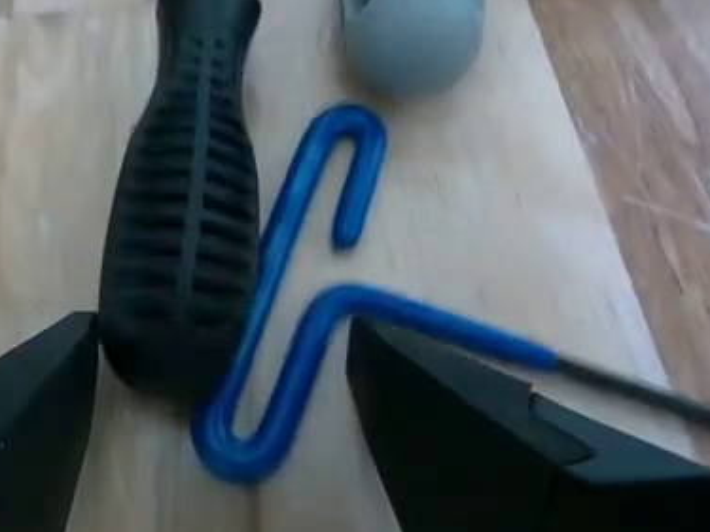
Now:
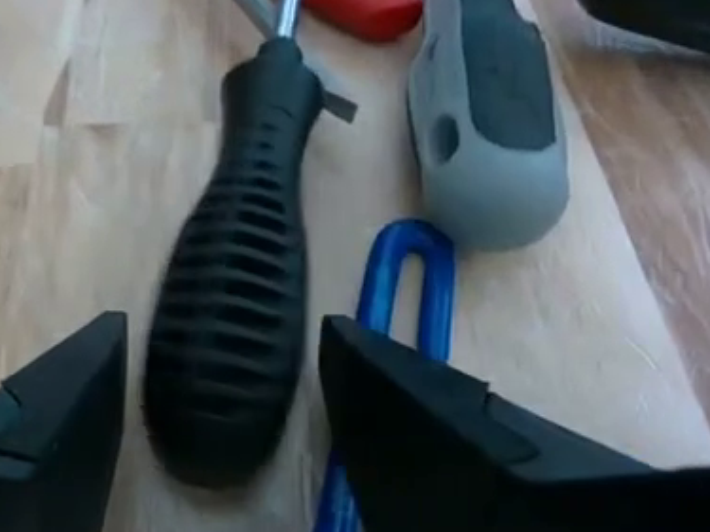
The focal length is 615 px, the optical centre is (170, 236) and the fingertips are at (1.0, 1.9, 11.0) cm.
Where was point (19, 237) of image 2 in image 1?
out of view
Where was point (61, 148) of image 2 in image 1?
[10, 37]
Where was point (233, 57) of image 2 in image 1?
out of view
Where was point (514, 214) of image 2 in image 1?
[432, 56]
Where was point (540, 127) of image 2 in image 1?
out of view
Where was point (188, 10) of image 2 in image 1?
out of view
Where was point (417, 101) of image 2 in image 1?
out of view
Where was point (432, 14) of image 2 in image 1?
out of view
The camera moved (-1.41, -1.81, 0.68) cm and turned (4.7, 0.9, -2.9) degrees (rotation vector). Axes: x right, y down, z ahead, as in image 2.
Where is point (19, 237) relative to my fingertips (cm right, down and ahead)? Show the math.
In image 1: out of view, so can't triangulate
Depth ≈ 14.0 cm
Right of the camera = (x - centre x) · depth / focal length = (19 - 170) · 14.0 / 615 = -3.4 cm
Down from the camera = (y - centre y) · depth / focal length = (237 - 236) · 14.0 / 615 = 0.0 cm
From the fingertips = (right, down, depth) - fingertips = (-3.4, 0.0, 14.0) - (1.0, 1.9, 11.0) = (-4.4, -1.9, 3.0) cm
Between the fingers? no
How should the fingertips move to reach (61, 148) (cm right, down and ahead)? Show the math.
In image 1: (10, 37)
Lens distortion: small
Corrected for the turn = (10, 37) rotated by (-4.7, -0.9, 2.9) degrees = (12, 83)
Parallax in y = 83 - 148 = -65 px
Pixels from centre = 83 - 236 = -153 px
Depth = (focal length · move down - pixels from centre · move ahead) / parallax = (615 · (-1.81) - (-153) · 0.68) / (-65) = (-1113.15 - (-104.04)) / (-65) = -1009.11 / (-65) = 15.5 cm
Right of the camera = (x - centre x) · depth / focal length = (61 - 170) · 15.5 / 615 = -2.7 cm
Down from the camera = (y - centre y) · depth / focal length = (148 - 236) · 15.5 / 615 = -2.2 cm
From the fingertips = (right, down, depth) - fingertips = (-2.7, -2.2, 15.5) - (1.0, 1.9, 11.0) = (-3.7, -4.1, 4.5) cm
Between the fingers? no
